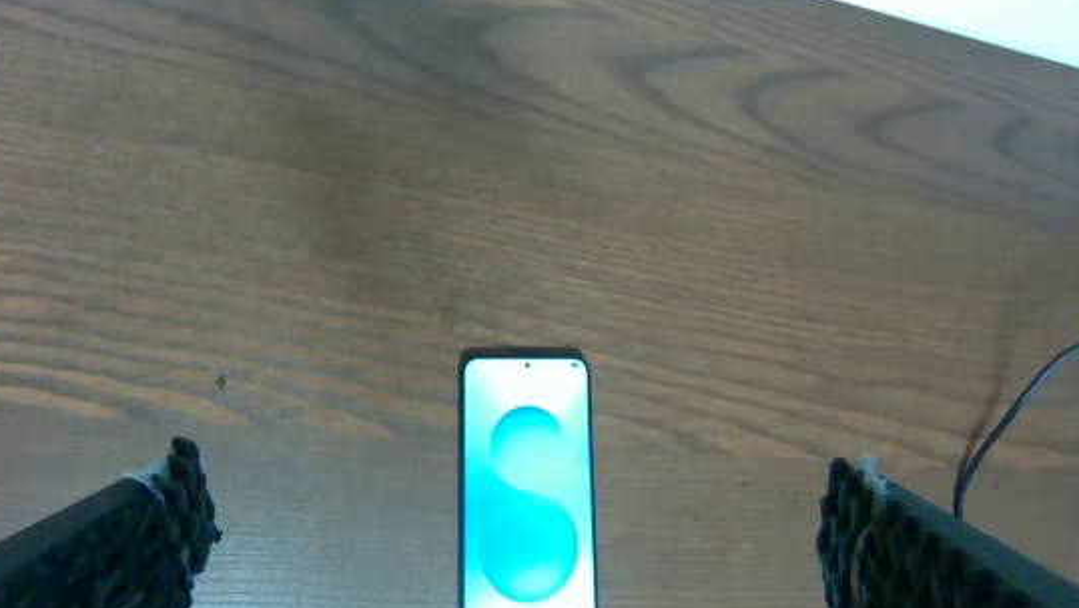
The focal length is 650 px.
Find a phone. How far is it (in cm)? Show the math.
Position in the image: (528, 532)
Edges: (462, 490), (592, 490)
Size in pixels = 592 - 462 = 130 px
Real size ≈ 7.2 cm
Distance from the camera = focal length * real size / size in pixels = 650 * 7.2 / 130 = 36.0 cm
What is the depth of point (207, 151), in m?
0.353
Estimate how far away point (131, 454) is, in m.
0.313
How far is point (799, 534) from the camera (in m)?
0.402
